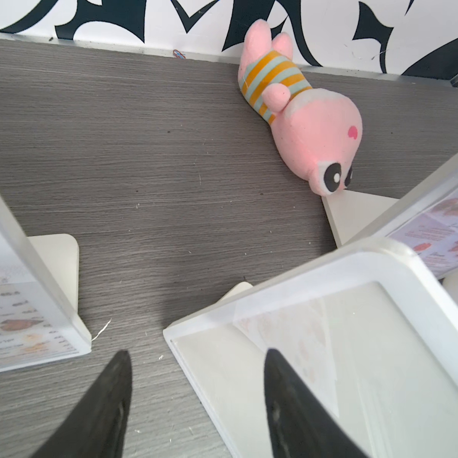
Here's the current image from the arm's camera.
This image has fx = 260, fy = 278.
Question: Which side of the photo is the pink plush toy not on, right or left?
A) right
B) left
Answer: B

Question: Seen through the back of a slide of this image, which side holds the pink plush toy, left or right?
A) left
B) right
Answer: A

